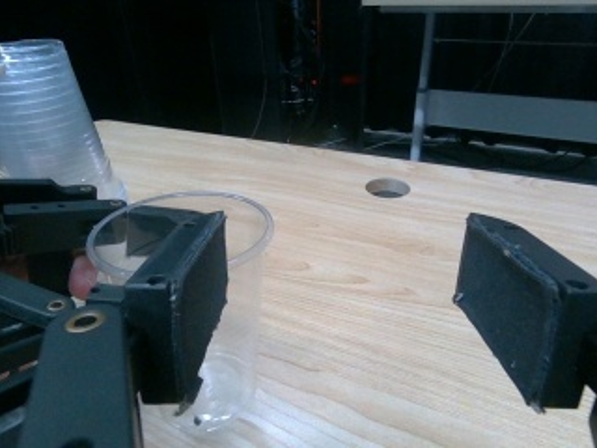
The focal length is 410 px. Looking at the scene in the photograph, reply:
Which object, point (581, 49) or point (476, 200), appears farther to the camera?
point (581, 49)

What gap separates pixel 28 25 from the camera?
1.172 metres

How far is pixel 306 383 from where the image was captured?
0.246 m

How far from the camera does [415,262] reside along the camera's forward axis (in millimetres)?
343

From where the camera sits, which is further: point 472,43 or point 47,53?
point 472,43

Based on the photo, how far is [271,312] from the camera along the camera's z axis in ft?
0.984

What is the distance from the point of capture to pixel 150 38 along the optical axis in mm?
1545

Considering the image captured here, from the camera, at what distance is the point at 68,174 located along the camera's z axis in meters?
0.240

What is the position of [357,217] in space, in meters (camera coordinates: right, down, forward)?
(0.060, -0.007, 0.411)

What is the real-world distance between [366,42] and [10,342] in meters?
1.607

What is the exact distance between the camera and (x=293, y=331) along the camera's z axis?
0.926 feet

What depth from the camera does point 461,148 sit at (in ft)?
6.668

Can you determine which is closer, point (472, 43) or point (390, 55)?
point (472, 43)

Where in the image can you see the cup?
(237,314)

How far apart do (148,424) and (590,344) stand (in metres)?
0.230

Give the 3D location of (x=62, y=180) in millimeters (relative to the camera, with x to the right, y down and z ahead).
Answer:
(-139, -26, 240)

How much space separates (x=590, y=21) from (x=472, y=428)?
1907 mm

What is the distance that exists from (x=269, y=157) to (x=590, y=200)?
14.84 inches
